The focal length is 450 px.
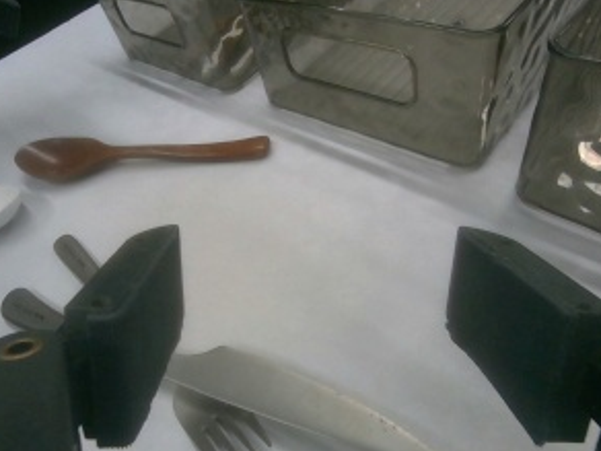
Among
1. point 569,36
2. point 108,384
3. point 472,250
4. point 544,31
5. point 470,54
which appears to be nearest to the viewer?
point 108,384

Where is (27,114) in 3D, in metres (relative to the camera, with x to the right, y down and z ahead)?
(-0.235, -0.096, 0.370)

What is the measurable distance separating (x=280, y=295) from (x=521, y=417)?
139 mm

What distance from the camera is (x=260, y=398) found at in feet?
0.540

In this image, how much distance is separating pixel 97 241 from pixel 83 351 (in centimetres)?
21.0

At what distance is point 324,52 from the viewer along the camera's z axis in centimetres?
23.8

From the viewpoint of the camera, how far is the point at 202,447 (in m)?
0.171

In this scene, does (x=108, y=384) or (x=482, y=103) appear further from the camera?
(x=482, y=103)

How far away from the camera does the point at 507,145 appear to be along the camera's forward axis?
9.57 inches

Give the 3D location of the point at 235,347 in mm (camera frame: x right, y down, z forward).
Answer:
(-29, 54, 198)

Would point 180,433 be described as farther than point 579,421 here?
Yes

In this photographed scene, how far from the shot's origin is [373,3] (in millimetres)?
364

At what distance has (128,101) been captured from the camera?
35.1 centimetres

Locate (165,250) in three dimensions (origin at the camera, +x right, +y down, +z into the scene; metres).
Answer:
(-0.026, 0.005, 0.086)

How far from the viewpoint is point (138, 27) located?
13.70 inches

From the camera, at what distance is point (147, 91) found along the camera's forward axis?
356 mm

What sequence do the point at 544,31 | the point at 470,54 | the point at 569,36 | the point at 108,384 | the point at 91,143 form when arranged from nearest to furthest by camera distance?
the point at 108,384, the point at 569,36, the point at 470,54, the point at 544,31, the point at 91,143

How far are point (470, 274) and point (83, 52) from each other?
1.493ft

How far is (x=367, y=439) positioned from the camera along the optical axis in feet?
0.481

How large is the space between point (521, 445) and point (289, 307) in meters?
0.102

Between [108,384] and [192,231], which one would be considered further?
[192,231]

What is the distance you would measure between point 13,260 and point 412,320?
0.231 metres

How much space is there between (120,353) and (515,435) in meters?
0.147
